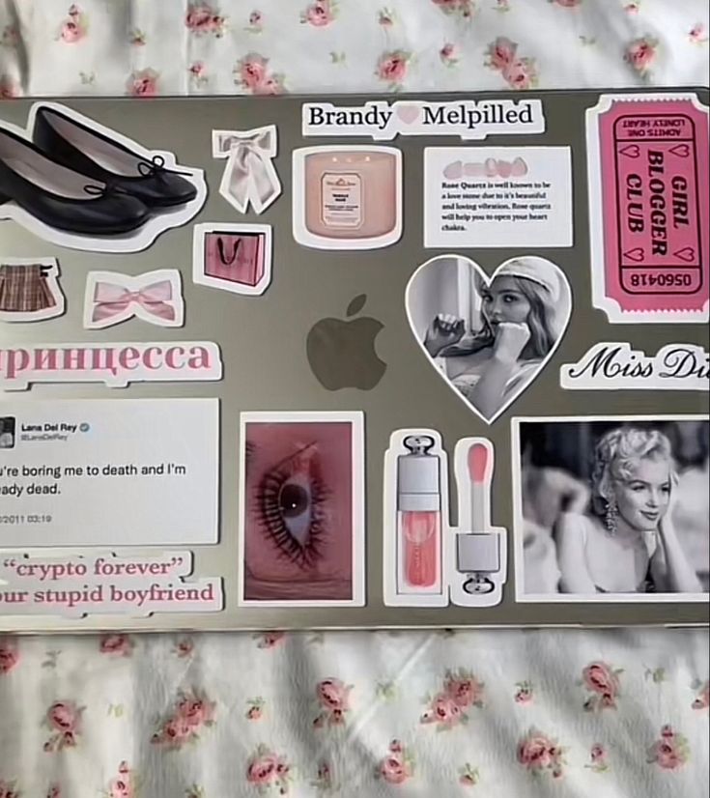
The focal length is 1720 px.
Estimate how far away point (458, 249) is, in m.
0.706
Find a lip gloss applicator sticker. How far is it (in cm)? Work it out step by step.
Pixel: (477, 528)
Edges: (473, 438), (479, 606)
Apparent size = √((479 - 473)² + (606 - 438)²) = 168 px
Physical size ≈ 6.7 cm
Depth = focal length × physical size / apparent size = 1720 × 6.7 / 168 = 68.6 cm
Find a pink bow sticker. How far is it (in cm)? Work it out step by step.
Pixel: (133, 299)
Edges: (85, 300), (182, 297)
Apparent size = √((182 - 85)² + (300 - 297)²) = 97 px
Physical size ≈ 4.0 cm
Depth = focal length × physical size / apparent size = 1720 × 4.0 / 97 = 70.9 cm
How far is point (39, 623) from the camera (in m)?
0.685
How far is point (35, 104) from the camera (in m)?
0.724
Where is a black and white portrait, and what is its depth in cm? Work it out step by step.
Pixel: (488, 325)
Edges: (411, 321), (565, 327)
Apparent size = √((565 - 411)² + (327 - 321)²) = 154 px
Physical size ≈ 6.3 cm
Depth = focal length × physical size / apparent size = 1720 × 6.3 / 154 = 70.4 cm
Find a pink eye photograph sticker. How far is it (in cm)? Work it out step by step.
Pixel: (301, 509)
Edges: (301, 413), (301, 606)
Apparent size = 606 - 413 = 193 px
Physical size ≈ 7.7 cm
Depth = focal length × physical size / apparent size = 1720 × 7.7 / 193 = 68.6 cm
